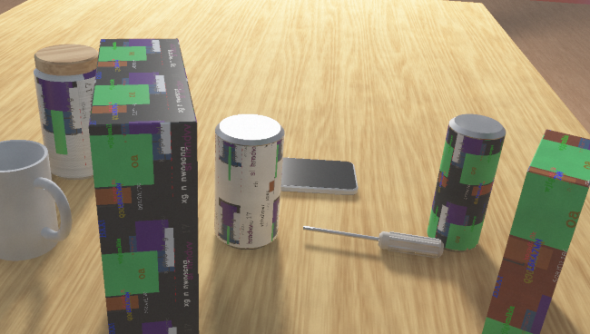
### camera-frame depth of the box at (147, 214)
Approx. 14.6 inches

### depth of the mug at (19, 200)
Approx. 22.0 inches

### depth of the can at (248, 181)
Approx. 23.1 inches

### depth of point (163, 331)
Approx. 16.3 inches

